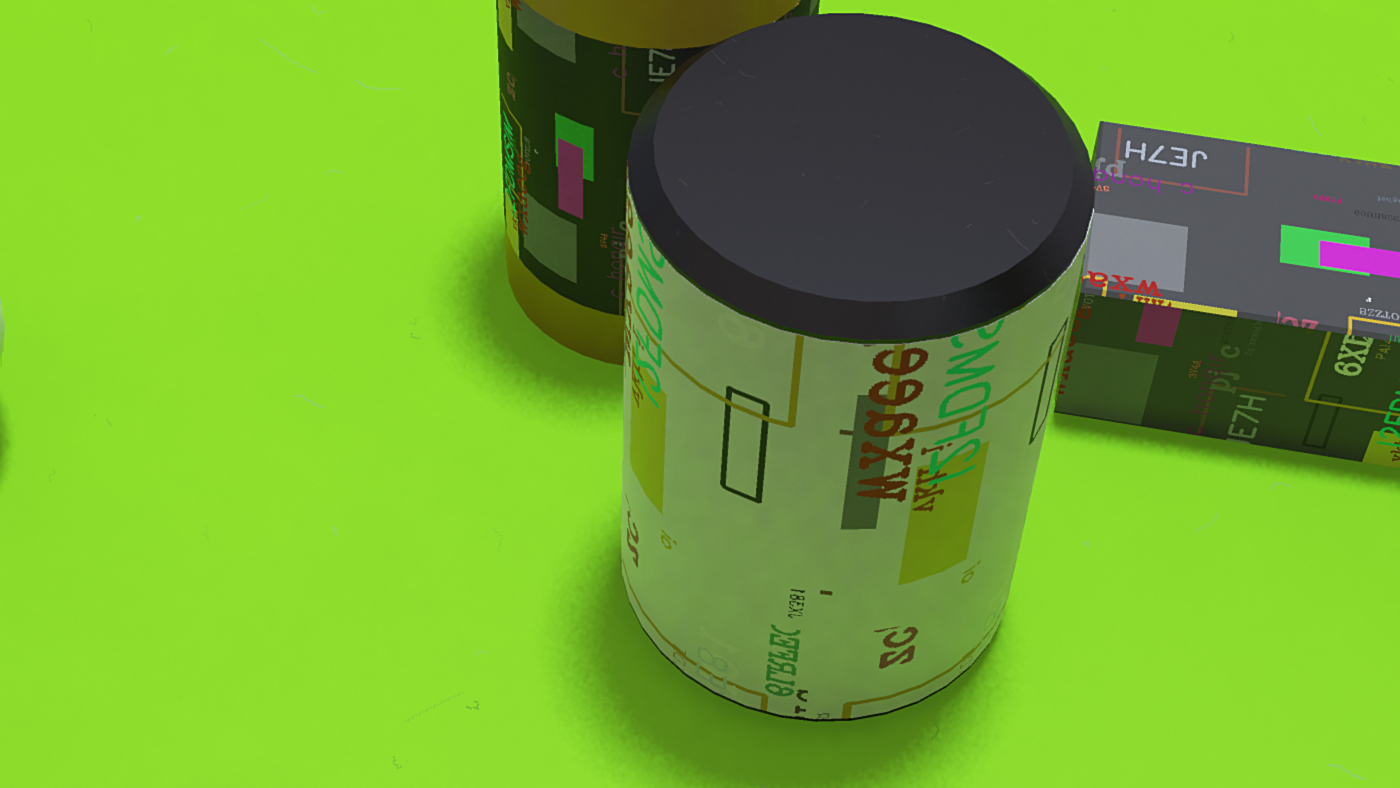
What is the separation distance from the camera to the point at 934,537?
15.59 inches

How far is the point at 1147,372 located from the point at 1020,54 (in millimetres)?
116

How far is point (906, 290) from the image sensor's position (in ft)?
1.17

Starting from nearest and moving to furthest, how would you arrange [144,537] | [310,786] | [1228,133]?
[310,786]
[144,537]
[1228,133]

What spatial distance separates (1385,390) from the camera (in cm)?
46.4

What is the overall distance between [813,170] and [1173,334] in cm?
12.0

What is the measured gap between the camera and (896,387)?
363mm

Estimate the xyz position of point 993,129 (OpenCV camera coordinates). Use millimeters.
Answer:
(47, -42, 380)

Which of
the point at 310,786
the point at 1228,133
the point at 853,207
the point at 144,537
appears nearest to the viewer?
the point at 853,207

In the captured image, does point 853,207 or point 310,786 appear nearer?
point 853,207

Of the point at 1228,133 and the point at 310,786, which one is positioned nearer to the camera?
the point at 310,786

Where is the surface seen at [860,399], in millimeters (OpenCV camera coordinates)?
(24, 1, 365)

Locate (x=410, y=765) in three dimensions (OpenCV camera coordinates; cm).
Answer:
(-5.2, 6.6, 42.7)

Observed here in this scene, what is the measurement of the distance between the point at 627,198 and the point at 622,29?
56 millimetres

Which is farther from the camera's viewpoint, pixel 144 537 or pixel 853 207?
pixel 144 537

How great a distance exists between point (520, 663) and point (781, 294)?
0.12 meters

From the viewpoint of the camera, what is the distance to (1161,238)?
469 mm

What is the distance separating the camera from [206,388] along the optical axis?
48.4 cm

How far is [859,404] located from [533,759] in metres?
0.10

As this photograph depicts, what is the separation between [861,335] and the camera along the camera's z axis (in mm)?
355

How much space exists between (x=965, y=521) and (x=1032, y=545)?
2.79 inches

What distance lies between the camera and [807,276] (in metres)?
0.36

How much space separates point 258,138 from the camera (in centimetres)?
53.3
